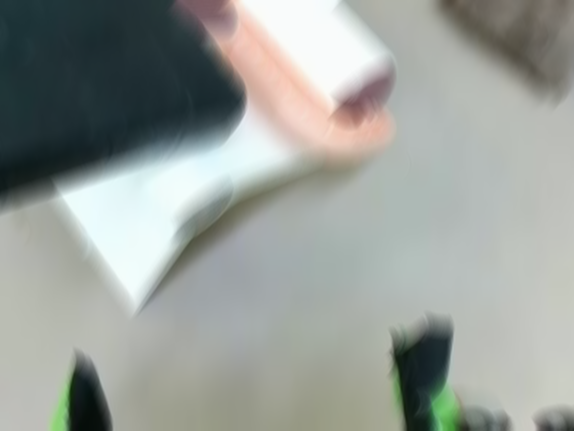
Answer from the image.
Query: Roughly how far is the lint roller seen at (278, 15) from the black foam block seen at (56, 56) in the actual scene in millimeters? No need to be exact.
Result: around 100 millimeters
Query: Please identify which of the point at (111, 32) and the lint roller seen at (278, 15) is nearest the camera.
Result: the point at (111, 32)
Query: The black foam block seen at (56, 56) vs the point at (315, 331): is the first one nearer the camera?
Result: yep
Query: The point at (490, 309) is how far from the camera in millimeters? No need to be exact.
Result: around 233 millimeters
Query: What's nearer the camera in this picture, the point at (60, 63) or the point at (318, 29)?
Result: the point at (60, 63)
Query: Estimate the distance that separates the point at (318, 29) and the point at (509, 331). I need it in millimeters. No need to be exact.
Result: around 161 millimeters
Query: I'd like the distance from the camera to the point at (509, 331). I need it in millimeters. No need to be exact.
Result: around 232 millimeters
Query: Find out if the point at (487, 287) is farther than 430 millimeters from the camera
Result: nope
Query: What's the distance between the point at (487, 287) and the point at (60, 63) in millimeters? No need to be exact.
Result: around 203 millimeters
